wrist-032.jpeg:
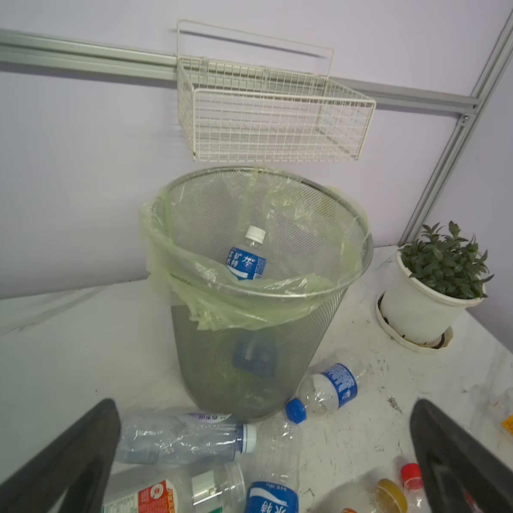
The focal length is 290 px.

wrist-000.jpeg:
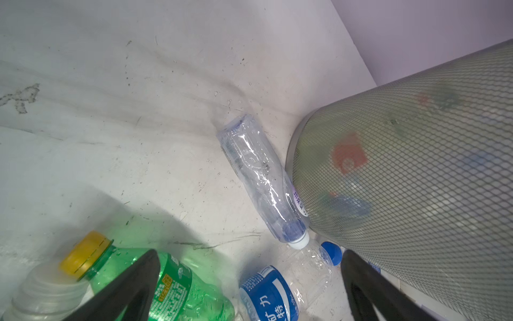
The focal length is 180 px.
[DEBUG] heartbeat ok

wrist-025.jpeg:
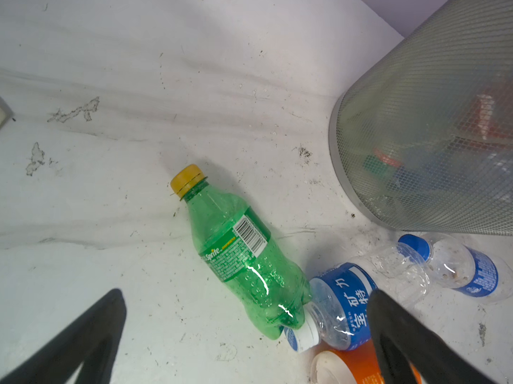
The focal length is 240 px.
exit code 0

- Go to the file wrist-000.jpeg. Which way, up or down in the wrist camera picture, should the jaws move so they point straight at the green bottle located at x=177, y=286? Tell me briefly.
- Needs to go down.
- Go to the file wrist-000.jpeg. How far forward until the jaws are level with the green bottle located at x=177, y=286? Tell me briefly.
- The green bottle located at x=177, y=286: 3.1 cm.
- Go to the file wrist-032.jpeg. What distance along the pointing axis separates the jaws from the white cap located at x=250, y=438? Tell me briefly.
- Approximately 18.0 cm.
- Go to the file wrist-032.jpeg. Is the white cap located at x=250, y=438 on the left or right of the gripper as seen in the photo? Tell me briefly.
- Confirmed: left.
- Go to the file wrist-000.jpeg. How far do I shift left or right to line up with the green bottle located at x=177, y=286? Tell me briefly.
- 6.2 cm to the left or so.
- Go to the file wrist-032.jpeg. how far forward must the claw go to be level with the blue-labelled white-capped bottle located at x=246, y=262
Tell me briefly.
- Roughly 28.6 cm ahead of the tips.
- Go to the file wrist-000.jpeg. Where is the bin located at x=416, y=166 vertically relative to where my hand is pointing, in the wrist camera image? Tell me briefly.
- 2.1 cm up in the tool frame.
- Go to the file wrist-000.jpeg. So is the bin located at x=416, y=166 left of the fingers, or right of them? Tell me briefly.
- Right for the bin located at x=416, y=166.
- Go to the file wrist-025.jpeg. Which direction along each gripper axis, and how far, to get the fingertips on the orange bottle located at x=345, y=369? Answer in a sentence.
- Travel 8.7 cm to the right, 15.4 cm down and 5.1 cm forward.
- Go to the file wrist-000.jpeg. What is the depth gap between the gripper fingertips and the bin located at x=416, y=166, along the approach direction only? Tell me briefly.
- The bin located at x=416, y=166: 5.7 cm.
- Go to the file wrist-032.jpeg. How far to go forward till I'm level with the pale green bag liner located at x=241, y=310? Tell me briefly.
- Something like 14.8 cm.
